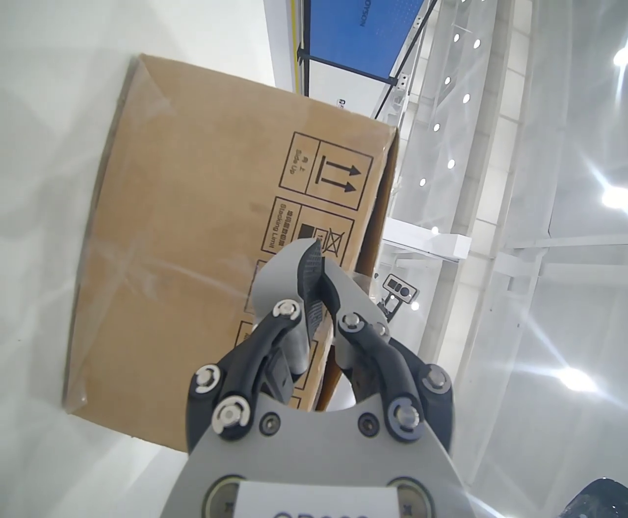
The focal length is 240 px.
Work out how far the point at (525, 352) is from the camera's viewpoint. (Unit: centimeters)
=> Depth: 532.1 cm.
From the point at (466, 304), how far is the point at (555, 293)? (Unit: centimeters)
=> That's roughly 219.6 cm.
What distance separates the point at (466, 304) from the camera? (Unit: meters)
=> The camera is 6.910 m from the point at (466, 304).
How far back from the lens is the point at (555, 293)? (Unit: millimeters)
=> About 5051 mm.
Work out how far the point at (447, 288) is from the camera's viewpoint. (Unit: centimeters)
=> About 745.7 cm.
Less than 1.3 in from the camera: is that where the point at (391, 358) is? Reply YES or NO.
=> NO
